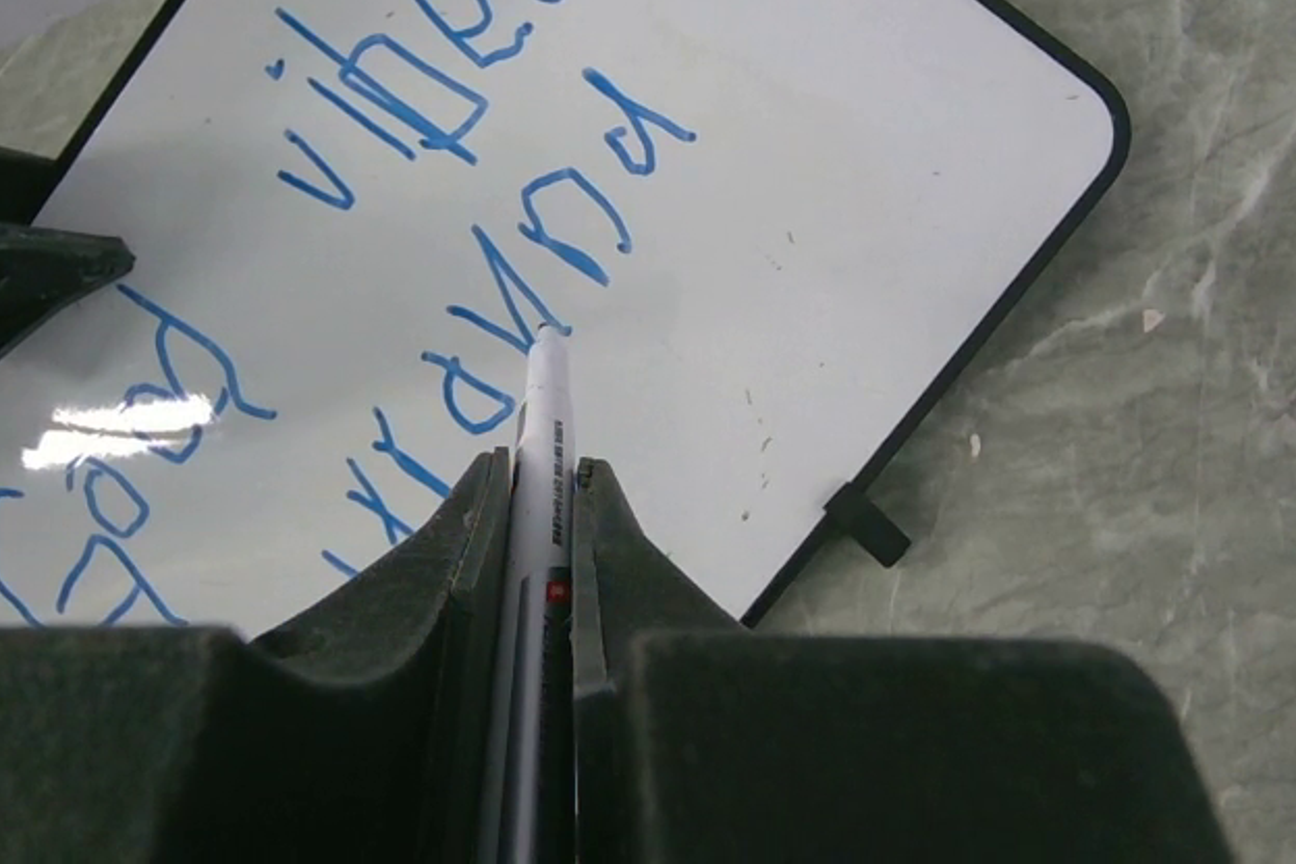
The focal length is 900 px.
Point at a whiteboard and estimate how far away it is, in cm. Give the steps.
Position in the image: (611, 100)
Edge pixels: (129, 82), (801, 541)
Size in pixels = √((801 - 129)² + (541 - 82)²) = 814 px
True size ≈ 28.7 cm
Distance from the camera = focal length × true size / size in pixels = 900 × 28.7 / 814 = 31.7 cm
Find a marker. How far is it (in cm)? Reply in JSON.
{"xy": [524, 800], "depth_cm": 8.5}
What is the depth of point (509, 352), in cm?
31.7
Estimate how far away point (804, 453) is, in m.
0.31
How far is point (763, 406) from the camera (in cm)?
31.3
